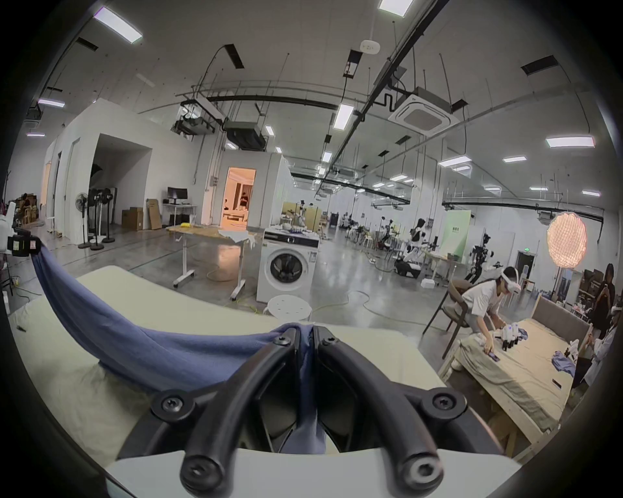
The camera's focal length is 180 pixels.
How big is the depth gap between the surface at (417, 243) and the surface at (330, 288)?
1.32 m

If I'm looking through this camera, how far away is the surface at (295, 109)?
5.95 m

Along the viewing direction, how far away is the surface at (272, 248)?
1.88 m

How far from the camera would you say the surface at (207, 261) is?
2.93 m

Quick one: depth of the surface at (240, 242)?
1.84 m

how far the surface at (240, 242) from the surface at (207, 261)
1.57 m

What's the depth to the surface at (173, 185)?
4.68 m

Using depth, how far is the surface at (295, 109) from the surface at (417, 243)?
6.57 m

